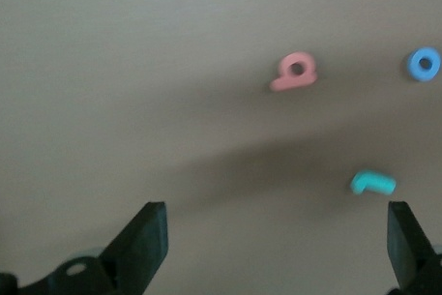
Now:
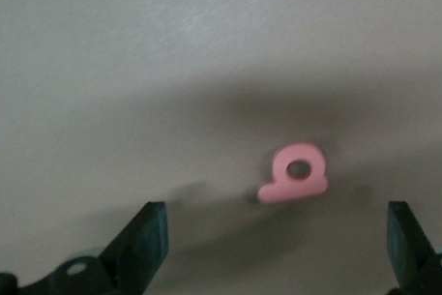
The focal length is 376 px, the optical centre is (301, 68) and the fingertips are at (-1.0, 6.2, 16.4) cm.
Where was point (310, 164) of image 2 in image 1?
[305, 64]
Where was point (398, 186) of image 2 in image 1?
[362, 80]
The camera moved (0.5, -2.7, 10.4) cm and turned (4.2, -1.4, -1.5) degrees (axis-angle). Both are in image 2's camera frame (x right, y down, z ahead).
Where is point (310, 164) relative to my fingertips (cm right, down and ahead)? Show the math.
In image 1: (305, 64)
Lens distortion: small
Without the rotation = (305, 64) rotated by (-4.2, 1.4, 1.5) degrees = (314, 92)
Disparity in y = 92 - 164 = -72 px
Pixels from centre = 92 - 68 = 24 px
Depth = (focal length * move down - pixels from centre * move ahead) / disparity = (376 * (-2.7) - 24 * 10.4) / (-72) = (-1015.2 - 249.6) / (-72) = -1264.8 / (-72) = 17.6 cm
Right of the camera = (x - centre x) * depth / focal length = (310 - 301) * 17.6 / 376 = 0.4 cm
Down from the camera = (y - centre y) * depth / focal length = (164 - 68) * 17.6 / 376 = 4.5 cm
Offset = (right, down, depth) - fingertips = (0.4, 4.5, 17.6) - (-1.0, 6.2, 16.4) = (1.4, -1.7, 1.2) cm
If I closed now, would that point be between the fingertips? maybe
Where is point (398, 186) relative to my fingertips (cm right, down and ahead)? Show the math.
In image 1: (362, 80)
Lens distortion: small
Without the rotation = (362, 80) rotated by (-4.2, 1.4, 1.5) degrees = (371, 110)
Disparity in y = 110 - 186 = -76 px
Pixels from centre = 110 - 68 = 42 px
Depth = (focal length * move down - pixels from centre * move ahead) / disparity = (376 * (-2.7) - 42 * 10.4) / (-76) = (-1015.2 - 436.8) / (-76) = -1452 / (-76) = 19.1 cm
Right of the camera = (x - centre x) * depth / focal length = (398 - 301) * 19.1 / 376 = 4.9 cm
Down from the camera = (y - centre y) * depth / focal length = (186 - 68) * 19.1 / 376 = 6.0 cm
Offset = (right, down, depth) - fingertips = (4.9, 6.0, 19.1) - (-1.0, 6.2, 16.4) = (5.9, -0.2, 2.7) cm
If I closed now, would that point be between the fingertips? no
